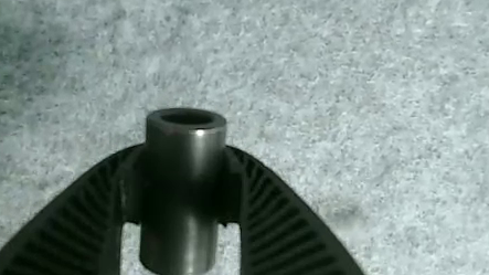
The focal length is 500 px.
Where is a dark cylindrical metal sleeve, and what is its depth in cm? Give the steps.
Position in the image: (181, 161)
Edges: (142, 191), (215, 194)
Apparent span = √((215 - 142)² + (194 - 191)²) = 73 px
Physical span ≈ 1.7 cm
Distance from the camera = focal length · physical span / apparent span = 500 · 1.7 / 73 = 11.6 cm
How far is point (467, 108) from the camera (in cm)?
22.5
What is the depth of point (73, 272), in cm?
8.5
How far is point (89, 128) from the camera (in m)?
0.190
